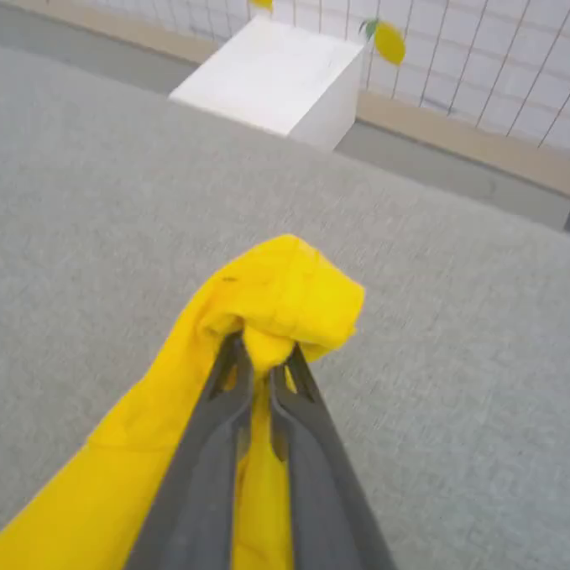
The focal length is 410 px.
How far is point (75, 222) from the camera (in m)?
0.248
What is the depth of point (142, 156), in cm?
27.6
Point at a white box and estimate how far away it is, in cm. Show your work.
Location: (276, 81)
Opposite edges: (212, 54), (356, 101)
Span in the image = √((356 - 212)² + (101 - 54)²) = 151 px
Physical span ≈ 25.7 cm
Depth = focal length · physical span / span in the image = 410 · 25.7 / 151 = 69.8 cm
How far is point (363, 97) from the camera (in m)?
0.733
